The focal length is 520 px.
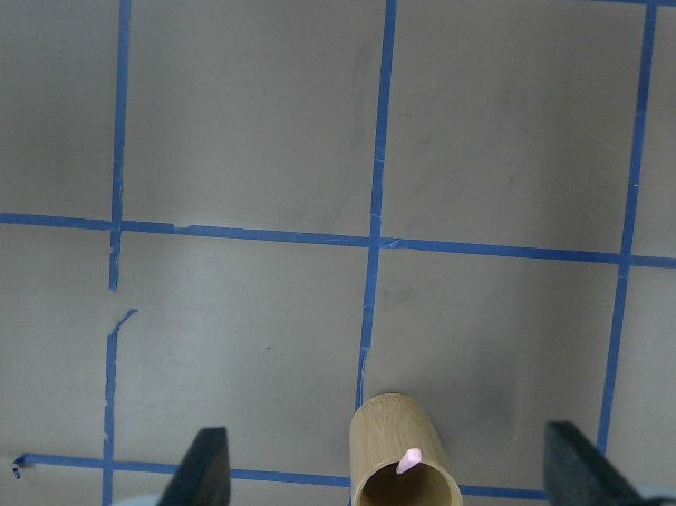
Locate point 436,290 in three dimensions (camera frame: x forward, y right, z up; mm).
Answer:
(493, 95, -36)

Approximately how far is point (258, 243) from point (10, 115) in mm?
262

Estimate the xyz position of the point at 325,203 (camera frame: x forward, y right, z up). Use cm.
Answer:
(48.7, -1.2, 4.7)

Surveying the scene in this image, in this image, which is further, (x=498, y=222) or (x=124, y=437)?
(x=124, y=437)

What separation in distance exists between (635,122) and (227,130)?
1.246ft

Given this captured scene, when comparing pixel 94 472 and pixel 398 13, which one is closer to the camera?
pixel 398 13

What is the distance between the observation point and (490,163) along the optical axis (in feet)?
1.57

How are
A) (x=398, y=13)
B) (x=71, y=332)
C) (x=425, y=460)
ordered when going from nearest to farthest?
1. (x=425, y=460)
2. (x=398, y=13)
3. (x=71, y=332)

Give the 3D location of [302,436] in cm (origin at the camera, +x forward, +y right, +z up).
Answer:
(51.2, -3.5, -18.1)

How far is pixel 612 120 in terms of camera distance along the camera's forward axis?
1.541 ft

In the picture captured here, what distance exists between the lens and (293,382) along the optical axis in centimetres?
50.7

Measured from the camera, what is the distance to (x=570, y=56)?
1.525 feet

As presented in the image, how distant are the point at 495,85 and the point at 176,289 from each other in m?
0.36

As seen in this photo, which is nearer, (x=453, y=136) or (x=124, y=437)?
(x=453, y=136)

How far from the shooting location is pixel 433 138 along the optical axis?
0.48 m

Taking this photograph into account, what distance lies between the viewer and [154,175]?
0.49 metres

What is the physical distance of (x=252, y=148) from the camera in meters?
0.48

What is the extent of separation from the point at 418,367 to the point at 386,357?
0.03 metres

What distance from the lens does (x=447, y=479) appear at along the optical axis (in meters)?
0.38

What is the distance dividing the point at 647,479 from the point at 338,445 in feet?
1.01

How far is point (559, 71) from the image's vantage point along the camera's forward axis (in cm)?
46.7

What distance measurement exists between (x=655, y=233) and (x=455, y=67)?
0.804ft

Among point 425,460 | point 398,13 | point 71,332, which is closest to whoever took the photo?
point 425,460
